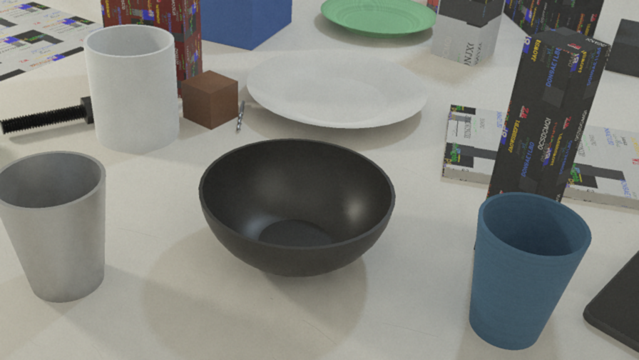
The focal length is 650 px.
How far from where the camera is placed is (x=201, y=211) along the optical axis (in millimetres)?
573

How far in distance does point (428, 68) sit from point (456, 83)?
5.5 cm

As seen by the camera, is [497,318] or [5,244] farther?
[5,244]

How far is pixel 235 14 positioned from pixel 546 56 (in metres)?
0.52

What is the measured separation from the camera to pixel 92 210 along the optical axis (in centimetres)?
43.9

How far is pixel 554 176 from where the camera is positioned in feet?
1.60

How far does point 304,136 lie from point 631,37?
510 mm

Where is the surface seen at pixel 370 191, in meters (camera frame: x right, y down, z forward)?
(0.043, 0.009, 0.550)

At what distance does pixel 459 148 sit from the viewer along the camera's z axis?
0.67 meters

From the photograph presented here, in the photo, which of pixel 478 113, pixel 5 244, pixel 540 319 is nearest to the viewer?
pixel 540 319

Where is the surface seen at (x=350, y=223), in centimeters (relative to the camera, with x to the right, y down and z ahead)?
(2.6, 3.6, 55.2)

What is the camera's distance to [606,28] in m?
1.05

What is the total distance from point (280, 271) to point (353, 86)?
14.96 inches

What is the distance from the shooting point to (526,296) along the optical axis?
42.3 centimetres

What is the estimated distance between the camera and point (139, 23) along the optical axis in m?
0.71

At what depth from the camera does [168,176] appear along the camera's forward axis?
0.62 metres

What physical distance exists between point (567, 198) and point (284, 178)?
0.898 feet

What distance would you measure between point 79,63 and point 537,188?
588 mm

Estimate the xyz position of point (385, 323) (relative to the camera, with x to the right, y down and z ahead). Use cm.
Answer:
(4.8, 10.4, 47.3)

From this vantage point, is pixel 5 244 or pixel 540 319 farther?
pixel 5 244

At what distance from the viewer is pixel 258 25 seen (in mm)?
879

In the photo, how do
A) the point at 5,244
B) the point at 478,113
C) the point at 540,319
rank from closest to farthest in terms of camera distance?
the point at 540,319
the point at 5,244
the point at 478,113
